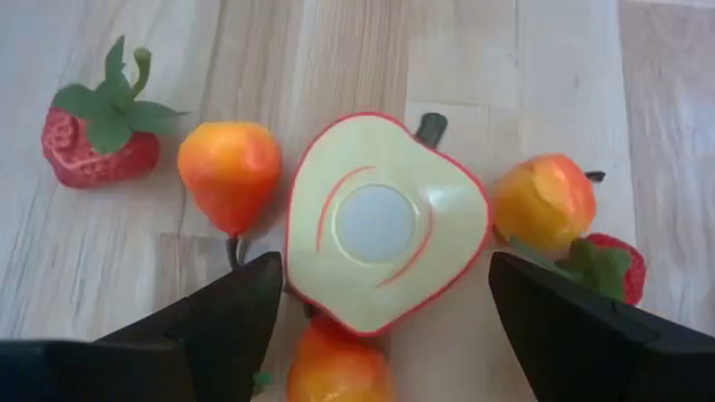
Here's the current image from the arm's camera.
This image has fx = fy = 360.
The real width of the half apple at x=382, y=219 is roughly 5 centimetres.
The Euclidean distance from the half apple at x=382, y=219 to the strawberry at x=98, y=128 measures 9 centimetres.
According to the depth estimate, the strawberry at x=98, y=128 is 11 centimetres from the camera.
